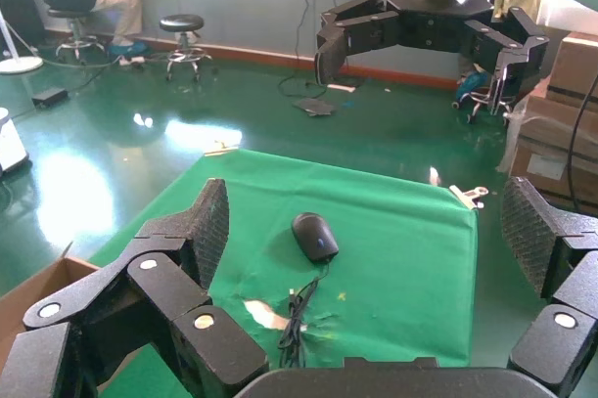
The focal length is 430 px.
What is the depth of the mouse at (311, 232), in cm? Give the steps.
Actual span ≈ 9.5 cm
Opposite edges: (302, 213), (327, 262)
Apparent span = √((327 − 302)² + (262 − 213)²) = 55 px
Depth = focal length × actual span / apparent span = 430 × 9.5 / 55 = 74.3 cm
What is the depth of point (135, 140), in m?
2.56
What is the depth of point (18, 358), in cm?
7.8
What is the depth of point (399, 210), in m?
0.81
